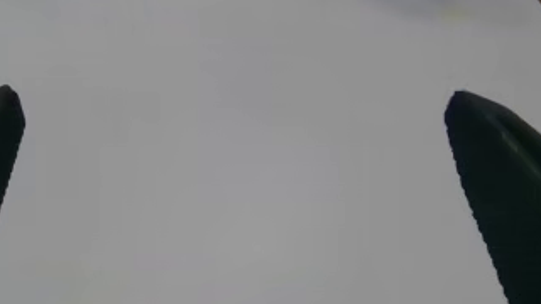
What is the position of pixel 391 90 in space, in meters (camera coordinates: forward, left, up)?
(0.381, -0.079, 0.042)

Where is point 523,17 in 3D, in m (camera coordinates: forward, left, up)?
(0.483, -0.207, 0.112)

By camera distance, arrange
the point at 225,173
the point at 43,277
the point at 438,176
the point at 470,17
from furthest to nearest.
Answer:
the point at 470,17, the point at 438,176, the point at 225,173, the point at 43,277

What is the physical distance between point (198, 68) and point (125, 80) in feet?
0.16

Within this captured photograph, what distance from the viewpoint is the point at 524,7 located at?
49.8 centimetres

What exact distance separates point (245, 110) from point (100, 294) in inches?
5.83

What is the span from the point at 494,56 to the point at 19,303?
36.9 centimetres

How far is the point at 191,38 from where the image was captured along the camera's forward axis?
0.38 metres

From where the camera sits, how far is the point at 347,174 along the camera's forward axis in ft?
1.04

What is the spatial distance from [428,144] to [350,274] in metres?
0.11

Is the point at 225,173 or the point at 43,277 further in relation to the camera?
the point at 225,173

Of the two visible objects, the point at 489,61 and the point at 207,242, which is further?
the point at 489,61

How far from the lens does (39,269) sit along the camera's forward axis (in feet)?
0.78

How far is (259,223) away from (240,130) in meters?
0.07

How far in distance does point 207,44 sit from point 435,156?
16.4 centimetres

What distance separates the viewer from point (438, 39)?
1.433 ft

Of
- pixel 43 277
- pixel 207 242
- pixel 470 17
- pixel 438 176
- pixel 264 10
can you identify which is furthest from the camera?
pixel 470 17

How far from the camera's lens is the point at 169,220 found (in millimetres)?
271

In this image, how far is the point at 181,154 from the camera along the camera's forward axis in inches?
11.89

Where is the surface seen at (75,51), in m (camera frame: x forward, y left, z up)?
(0.346, 0.129, 0.066)

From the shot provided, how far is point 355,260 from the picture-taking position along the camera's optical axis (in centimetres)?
27.8

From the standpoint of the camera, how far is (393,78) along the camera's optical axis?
1.280 feet

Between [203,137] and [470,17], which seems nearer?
[203,137]
